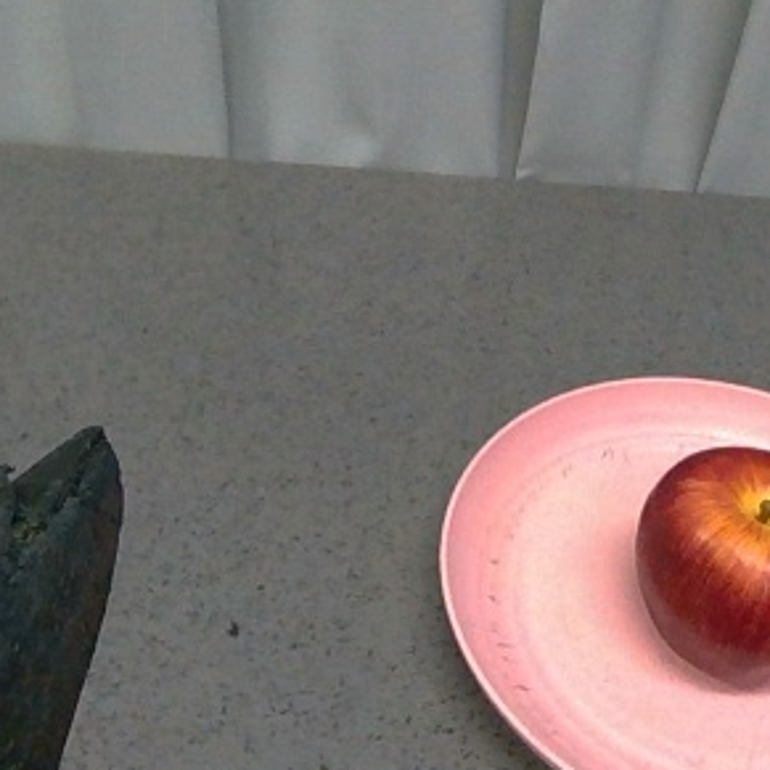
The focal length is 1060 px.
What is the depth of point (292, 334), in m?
0.574
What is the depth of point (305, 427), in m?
0.513
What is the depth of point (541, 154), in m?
0.723
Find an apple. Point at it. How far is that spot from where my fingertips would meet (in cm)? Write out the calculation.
Where the fingertips would meet: at (560, 467), depth: about 10.2 cm
Apple: at (747, 538), depth: about 36.9 cm
Forward = object depth - fingertip depth = 36.9 - 10.2 = 26.7 cm
Right of the fingertips: about 9.3 cm
Down from the fingertips: about 7.4 cm
Straight-line distance = sqrt(forward^2 + right^2 + down^2) = sqrt(26.7^2 + 9.3^2 + 7.4^2) = 29.2 cm
